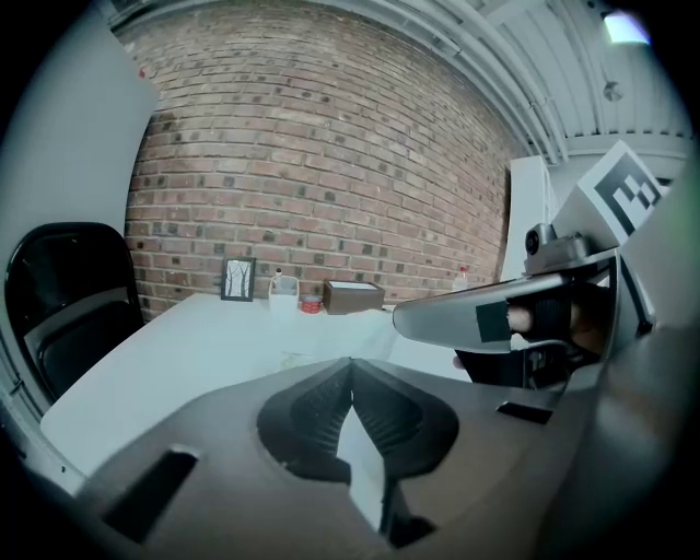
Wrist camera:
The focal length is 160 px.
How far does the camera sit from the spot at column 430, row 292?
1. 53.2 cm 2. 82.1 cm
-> 2
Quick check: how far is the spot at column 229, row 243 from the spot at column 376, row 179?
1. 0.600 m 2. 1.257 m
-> 1
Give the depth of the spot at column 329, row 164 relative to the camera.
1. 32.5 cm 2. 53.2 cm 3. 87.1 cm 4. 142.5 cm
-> 2
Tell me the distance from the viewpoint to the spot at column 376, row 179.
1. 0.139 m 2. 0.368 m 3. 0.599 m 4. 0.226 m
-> 3
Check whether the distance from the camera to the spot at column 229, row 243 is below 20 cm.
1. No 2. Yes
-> 1
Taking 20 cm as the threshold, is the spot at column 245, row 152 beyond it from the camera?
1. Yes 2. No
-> 1
